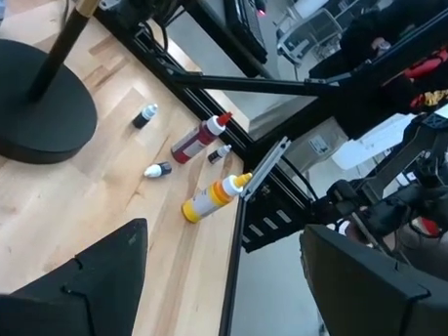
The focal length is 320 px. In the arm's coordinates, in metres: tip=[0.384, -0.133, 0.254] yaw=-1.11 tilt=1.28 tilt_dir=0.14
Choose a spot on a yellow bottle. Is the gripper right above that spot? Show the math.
Yellow bottle: at (219, 194)
Spot straight below the gripper: below the picture
Offset right in the picture ≈ 0.177 m
Offset up in the picture ≈ 0.227 m
Picture right, in the arm's axes = (cos(yaw), sin(yaw)) = (cos(-1.11), sin(-1.11)) = (0.445, -0.896)
Picture up, in the arm's axes = (-sin(yaw), cos(yaw)) = (0.896, 0.445)
Move = offset right * picture right + offset up * picture up = 0.177 * (0.445, -0.896) + 0.227 * (0.896, 0.445) = (0.282, -0.058) m
Goal = tip + move = (0.384, -0.133) + (0.282, -0.058) = (0.666, -0.191) m
Length of the move = sqrt(0.282^2 + (-0.058)^2) = 0.288 m
Lined up (within 0.02 m)? 0.288 >= 0.02, so no
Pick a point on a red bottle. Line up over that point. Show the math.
Red bottle: at (203, 135)
Spot straight below the gripper: below the picture
Offset right in the picture ≈ 0.144 m
Offset up in the picture ≈ 0.325 m
Picture right, in the arm's axes = (cos(yaw), sin(yaw)) = (cos(-1.11), sin(-1.11)) = (0.445, -0.896)
Picture up, in the arm's axes = (-sin(yaw), cos(yaw)) = (0.896, 0.445)
Move = offset right * picture right + offset up * picture up = 0.144 * (0.445, -0.896) + 0.325 * (0.896, 0.445) = (0.355, 0.016) m
Goal = tip + move = (0.384, -0.133) + (0.355, 0.016) = (0.739, -0.117) m
Length of the move = sqrt(0.355^2 + 0.016^2) = 0.355 m
Lined up before moving (within 0.02 m)? 0.355 >= 0.02, so no
